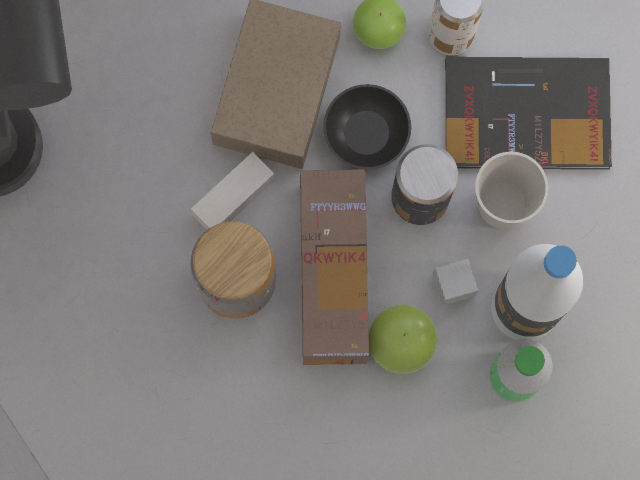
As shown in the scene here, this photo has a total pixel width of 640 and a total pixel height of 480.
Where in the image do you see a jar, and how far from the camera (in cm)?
(234, 269), 203.6 cm

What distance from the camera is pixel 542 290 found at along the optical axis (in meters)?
1.936

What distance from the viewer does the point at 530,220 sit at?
2182mm

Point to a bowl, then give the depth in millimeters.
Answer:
(367, 126), 2196 millimeters

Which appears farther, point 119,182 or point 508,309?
point 119,182

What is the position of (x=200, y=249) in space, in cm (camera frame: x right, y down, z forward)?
(-12.6, 1.0, 203.9)

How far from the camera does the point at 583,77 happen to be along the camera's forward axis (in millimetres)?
2200

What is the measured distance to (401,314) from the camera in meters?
2.096

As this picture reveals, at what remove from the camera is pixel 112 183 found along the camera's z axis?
2185 millimetres

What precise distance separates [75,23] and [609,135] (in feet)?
2.044

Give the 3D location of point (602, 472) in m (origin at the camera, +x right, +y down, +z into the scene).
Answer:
(0.311, 0.256, 2.130)

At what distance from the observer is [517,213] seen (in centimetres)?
218.0

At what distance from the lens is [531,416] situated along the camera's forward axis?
2.141m

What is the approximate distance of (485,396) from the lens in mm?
2144

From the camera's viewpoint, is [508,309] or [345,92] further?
[345,92]

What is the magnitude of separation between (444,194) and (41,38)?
0.487 meters

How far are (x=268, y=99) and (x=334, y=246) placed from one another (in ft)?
0.602

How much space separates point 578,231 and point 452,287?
0.167m
